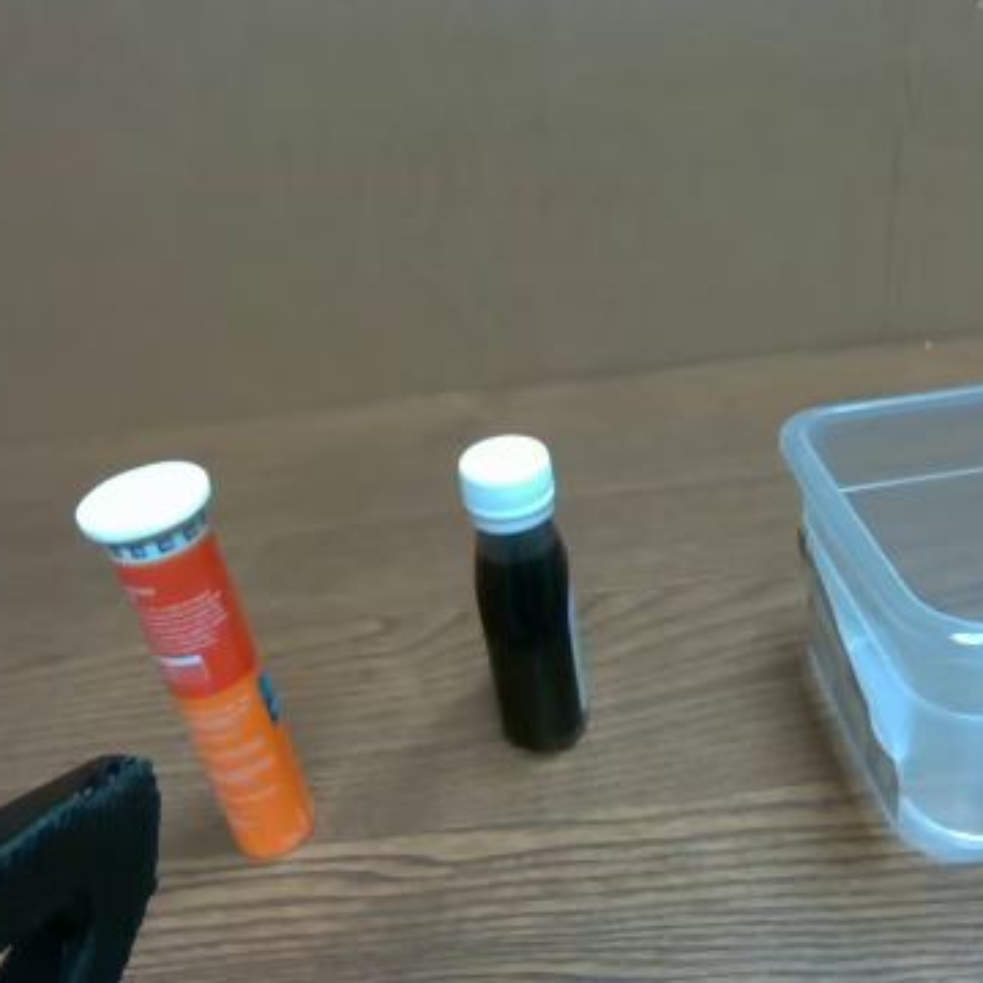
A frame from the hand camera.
How broad is the white cap seen at (506, 462)?

Approx. 29 mm

Tell me the distance from the camera to the white cap seen at (506, 462).

Approx. 280 mm

